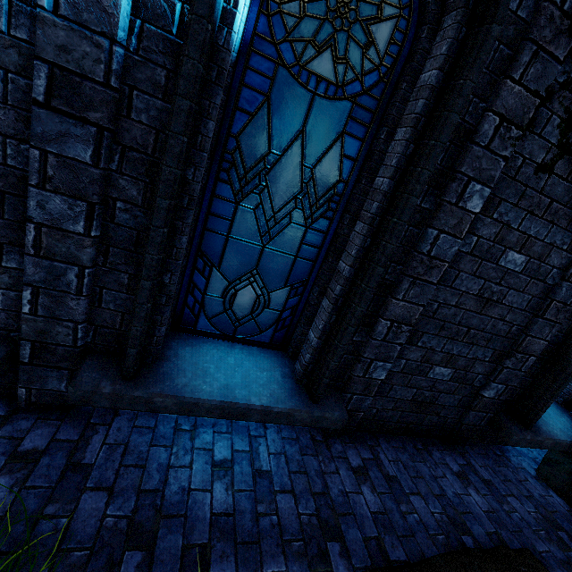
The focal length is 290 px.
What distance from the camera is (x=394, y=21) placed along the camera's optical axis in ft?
7.54

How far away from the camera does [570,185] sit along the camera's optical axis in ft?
9.12

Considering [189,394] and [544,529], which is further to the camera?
[544,529]

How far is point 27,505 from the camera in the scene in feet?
6.27

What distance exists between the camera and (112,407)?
2.29 meters

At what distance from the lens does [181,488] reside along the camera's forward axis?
2.33 meters

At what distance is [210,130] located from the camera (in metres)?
1.96

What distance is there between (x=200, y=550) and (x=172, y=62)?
328cm

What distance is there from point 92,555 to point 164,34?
129 inches

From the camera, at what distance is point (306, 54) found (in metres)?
2.27

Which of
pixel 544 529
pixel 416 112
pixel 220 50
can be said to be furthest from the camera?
pixel 544 529

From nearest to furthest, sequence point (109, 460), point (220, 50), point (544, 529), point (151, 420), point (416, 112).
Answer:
point (220, 50), point (416, 112), point (109, 460), point (151, 420), point (544, 529)

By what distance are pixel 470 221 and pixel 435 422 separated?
2752 mm

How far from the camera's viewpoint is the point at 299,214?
9.09 ft

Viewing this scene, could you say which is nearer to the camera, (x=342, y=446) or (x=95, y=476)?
(x=95, y=476)

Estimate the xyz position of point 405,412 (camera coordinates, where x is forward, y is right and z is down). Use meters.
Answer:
(3.66, 1.53, 1.62)

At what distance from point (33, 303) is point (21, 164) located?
0.99 metres

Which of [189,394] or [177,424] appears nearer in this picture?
[189,394]

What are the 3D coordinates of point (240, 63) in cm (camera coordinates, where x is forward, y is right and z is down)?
(221, -35, -172)

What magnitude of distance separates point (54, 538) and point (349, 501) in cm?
230

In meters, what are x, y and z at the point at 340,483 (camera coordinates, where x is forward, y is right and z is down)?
(2.88, 0.55, 1.98)

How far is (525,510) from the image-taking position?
3.39m

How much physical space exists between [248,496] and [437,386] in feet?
8.36
